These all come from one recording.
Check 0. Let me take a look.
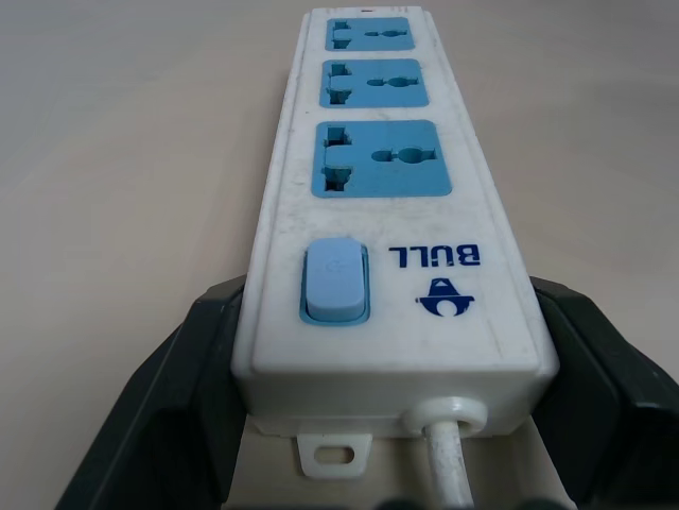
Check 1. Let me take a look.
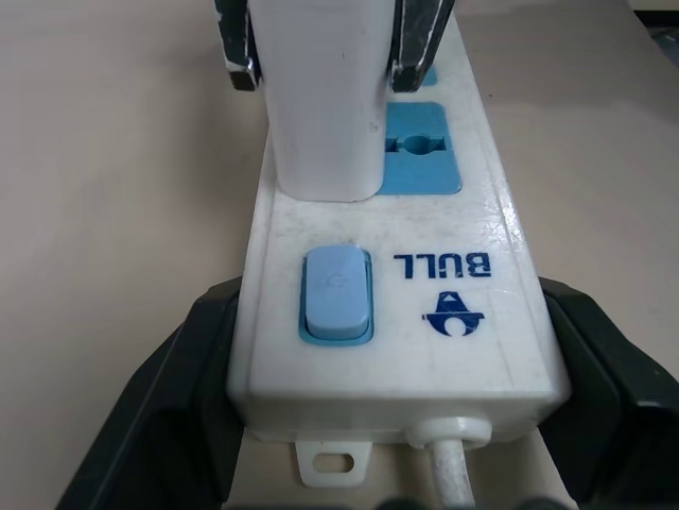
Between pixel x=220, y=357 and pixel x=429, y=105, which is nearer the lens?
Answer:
pixel x=220, y=357
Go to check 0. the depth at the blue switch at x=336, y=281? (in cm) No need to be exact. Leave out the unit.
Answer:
7
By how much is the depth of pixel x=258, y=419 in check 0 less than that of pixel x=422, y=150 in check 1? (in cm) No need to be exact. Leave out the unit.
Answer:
2
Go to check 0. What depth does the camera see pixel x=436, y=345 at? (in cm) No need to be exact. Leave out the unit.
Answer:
7
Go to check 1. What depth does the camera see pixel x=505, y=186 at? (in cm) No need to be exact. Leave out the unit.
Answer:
9
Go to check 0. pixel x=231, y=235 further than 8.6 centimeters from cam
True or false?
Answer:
true
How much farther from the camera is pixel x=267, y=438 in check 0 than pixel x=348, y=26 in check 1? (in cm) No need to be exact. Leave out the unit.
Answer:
3
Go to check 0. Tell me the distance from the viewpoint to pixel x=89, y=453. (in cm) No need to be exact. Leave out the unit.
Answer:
6
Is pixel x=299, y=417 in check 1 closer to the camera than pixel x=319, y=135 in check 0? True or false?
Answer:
true
